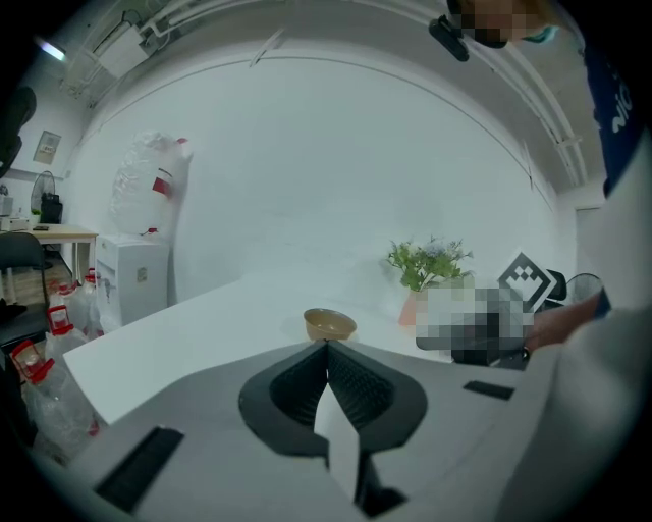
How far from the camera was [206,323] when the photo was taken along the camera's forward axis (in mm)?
258

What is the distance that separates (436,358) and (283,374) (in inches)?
16.84

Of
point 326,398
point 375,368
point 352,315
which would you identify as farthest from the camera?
point 352,315

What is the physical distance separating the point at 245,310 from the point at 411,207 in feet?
2.472

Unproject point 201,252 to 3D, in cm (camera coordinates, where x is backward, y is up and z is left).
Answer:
(-59.3, 4.5, 56.9)

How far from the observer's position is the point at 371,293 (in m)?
0.639

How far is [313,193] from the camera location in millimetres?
602

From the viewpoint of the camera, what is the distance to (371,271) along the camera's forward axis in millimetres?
633

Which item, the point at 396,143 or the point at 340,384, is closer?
the point at 340,384

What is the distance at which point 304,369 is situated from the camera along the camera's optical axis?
77 mm

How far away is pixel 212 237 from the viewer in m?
0.592

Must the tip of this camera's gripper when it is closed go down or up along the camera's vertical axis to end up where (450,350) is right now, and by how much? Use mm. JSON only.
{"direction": "down", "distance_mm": 61}

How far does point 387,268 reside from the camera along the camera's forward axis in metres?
0.635

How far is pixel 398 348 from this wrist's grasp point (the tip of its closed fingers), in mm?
334

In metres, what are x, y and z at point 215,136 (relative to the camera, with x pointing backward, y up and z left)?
(-0.559, 0.655, 0.569)

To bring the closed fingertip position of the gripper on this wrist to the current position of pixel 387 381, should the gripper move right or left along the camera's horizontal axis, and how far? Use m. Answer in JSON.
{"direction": "right", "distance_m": 0.019}

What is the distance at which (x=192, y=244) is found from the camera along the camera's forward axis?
0.588 meters

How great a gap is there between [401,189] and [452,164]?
0.416 m

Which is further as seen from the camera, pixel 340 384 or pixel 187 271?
pixel 187 271

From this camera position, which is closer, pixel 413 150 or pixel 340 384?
pixel 340 384

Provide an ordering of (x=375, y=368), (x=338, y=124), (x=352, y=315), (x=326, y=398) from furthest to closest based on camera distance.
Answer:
(x=338, y=124) → (x=352, y=315) → (x=326, y=398) → (x=375, y=368)

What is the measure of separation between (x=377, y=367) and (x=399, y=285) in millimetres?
655

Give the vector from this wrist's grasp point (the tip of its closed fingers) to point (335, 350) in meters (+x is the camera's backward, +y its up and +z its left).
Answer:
(0.016, -0.005, 0.001)

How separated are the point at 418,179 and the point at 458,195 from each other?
275 millimetres

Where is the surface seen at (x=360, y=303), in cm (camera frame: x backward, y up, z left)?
(-64.0, -17.8, -15.0)

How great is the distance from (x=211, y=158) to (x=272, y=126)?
337 millimetres

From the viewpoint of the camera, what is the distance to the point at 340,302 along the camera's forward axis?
620 millimetres
